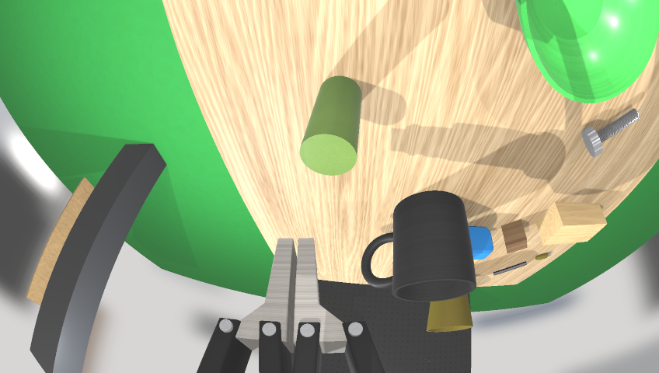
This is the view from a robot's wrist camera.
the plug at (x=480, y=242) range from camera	234 millimeters.
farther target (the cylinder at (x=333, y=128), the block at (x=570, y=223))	The block.
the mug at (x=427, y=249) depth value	181 millimeters.
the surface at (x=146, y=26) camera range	712 millimeters.
